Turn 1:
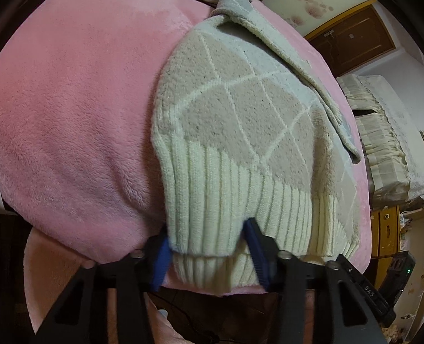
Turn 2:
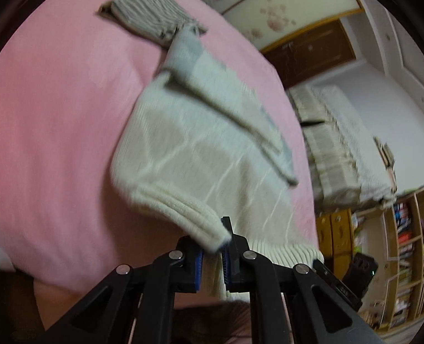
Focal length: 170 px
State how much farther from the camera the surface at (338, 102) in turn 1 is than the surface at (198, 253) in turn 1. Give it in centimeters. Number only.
38.9

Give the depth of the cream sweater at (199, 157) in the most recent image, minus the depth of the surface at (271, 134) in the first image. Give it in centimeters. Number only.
6.9

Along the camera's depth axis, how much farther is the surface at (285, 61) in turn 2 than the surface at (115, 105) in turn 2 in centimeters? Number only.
215.2

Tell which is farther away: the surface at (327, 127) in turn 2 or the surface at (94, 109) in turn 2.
surface at (327, 127) in turn 2

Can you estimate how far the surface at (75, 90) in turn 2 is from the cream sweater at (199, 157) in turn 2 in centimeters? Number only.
17.3

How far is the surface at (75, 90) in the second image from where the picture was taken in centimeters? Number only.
12.5

